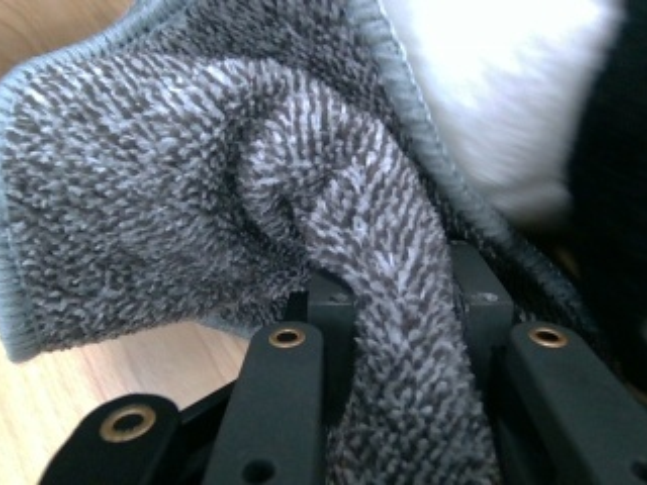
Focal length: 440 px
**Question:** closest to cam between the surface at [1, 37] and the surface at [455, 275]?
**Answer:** The surface at [455, 275]

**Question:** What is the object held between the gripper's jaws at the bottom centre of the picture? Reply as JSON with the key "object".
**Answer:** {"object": "cloth"}

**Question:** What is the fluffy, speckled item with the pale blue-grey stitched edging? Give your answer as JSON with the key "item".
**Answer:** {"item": "towel"}

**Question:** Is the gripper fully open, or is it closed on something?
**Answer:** Closed on something

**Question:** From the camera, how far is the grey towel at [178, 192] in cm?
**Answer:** 8.6 centimetres

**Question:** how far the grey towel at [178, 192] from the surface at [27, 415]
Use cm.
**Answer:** 10.2 centimetres

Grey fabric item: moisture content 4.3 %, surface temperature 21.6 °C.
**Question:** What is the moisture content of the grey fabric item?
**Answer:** The moisture content of the grey fabric item is 4.3 %.

